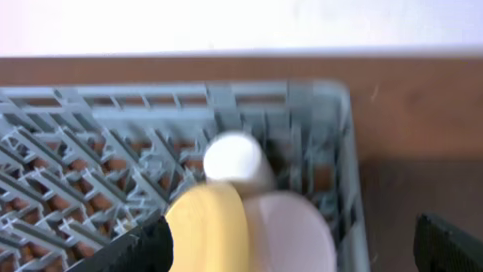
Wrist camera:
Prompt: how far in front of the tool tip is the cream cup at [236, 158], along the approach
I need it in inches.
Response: About 7.6 in

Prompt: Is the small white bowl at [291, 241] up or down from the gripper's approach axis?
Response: Down

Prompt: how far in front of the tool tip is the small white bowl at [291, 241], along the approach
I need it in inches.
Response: About 5.3 in

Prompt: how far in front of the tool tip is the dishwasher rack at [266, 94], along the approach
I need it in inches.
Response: About 11.2 in

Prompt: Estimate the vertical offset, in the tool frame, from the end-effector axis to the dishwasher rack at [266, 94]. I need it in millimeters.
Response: Down by 73 mm

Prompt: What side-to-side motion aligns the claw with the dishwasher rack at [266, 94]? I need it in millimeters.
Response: Left by 26 mm

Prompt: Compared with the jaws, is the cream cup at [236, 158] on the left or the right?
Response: Left

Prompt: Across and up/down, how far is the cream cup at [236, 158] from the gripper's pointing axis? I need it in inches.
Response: Left by 2.0 in, then down by 4.0 in

